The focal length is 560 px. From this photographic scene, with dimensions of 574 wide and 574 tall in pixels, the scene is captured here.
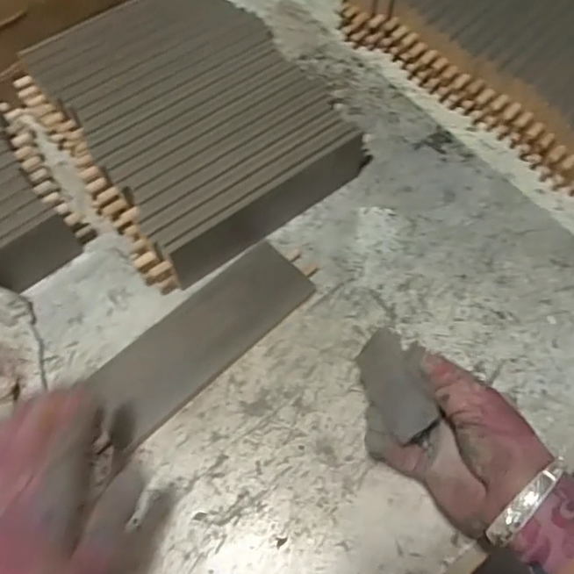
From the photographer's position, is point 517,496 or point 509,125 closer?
point 517,496

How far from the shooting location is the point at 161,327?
45.9cm

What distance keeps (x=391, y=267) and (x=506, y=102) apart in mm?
217

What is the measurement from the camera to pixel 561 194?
564 mm

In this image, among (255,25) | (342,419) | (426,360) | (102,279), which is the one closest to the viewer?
(426,360)

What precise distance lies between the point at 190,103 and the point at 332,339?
0.248 meters

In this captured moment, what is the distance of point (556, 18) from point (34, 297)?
0.593 meters

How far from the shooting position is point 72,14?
532 millimetres

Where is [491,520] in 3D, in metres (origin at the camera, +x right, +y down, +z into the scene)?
(0.118, 0.134, 0.322)

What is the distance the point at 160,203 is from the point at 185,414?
17.2cm

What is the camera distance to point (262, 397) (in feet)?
1.475

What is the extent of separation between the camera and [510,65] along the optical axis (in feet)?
1.831

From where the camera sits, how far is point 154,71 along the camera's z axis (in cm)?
52.3

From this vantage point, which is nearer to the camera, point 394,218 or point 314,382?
point 314,382

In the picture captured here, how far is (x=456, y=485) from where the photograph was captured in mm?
356

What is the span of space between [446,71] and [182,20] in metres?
0.274

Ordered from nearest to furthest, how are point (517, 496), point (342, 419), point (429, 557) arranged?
point (517, 496), point (429, 557), point (342, 419)

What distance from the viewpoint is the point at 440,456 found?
371 millimetres

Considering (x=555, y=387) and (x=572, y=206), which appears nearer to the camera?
(x=555, y=387)

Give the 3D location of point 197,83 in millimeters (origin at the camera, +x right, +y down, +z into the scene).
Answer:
(-82, -188, 520)

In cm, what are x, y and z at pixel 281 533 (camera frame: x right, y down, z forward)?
(-0.4, 17.7, 40.4)

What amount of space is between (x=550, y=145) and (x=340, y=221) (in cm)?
21.7

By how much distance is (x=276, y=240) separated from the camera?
0.514m
